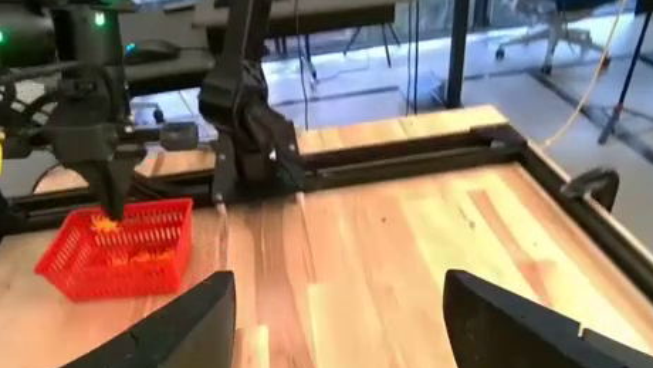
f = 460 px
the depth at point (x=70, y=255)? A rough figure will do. I'd estimate 517 millimetres.
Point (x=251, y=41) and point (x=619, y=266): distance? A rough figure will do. 476 millimetres
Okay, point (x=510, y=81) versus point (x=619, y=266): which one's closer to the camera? point (x=619, y=266)
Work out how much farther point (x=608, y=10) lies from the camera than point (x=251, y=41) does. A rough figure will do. Around 2688 millimetres deeper.
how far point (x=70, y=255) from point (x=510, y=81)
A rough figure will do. The distance is about 2986 millimetres.
